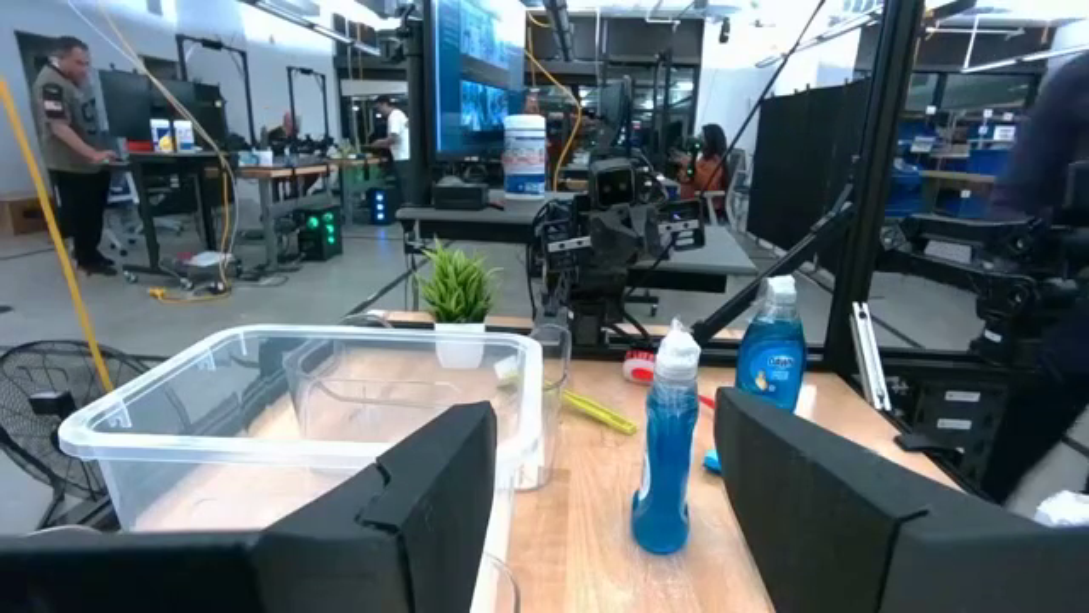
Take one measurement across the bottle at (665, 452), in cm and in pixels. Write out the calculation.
Real size ≈ 17.8 cm
Endpoints: (657, 552), (677, 322)
Apparent size = √((677 − 657)² + (552 − 322)²) = 231 px
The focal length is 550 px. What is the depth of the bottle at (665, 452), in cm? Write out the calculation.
Depth = focal length × real size ÷ apparent size = 550 × 17.8 ÷ 231 = 42.4 cm
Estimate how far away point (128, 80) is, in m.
3.875
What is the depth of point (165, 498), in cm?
28.7
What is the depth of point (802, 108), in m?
4.250
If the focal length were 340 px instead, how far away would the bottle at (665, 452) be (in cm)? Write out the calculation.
Depth = focal length × real size ÷ apparent size = 340 × 17.8 ÷ 231 = 26.2 cm
